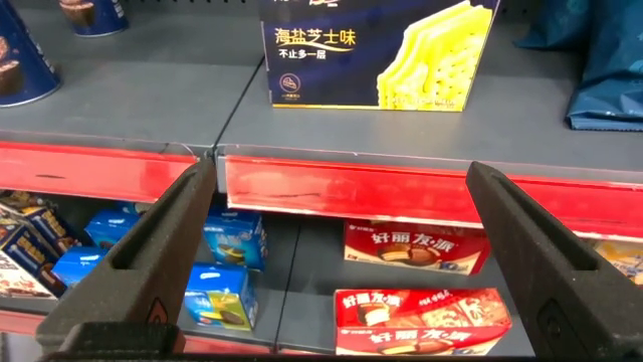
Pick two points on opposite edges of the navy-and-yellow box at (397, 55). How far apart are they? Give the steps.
Physical size ≈ 18.5 cm
Edge pixels: (266, 55), (479, 55)
Apparent size = 479 - 266 = 213 px
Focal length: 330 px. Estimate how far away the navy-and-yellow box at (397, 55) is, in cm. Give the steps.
Distance from the camera = focal length * physical size / apparent size = 330 * 18.5 / 213 = 28.7 cm
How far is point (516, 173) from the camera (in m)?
0.26
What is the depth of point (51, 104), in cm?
30.1
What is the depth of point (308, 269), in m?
0.64
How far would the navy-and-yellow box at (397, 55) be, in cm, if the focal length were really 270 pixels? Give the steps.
Distance from the camera = focal length * physical size / apparent size = 270 * 18.5 / 213 = 23.5 cm
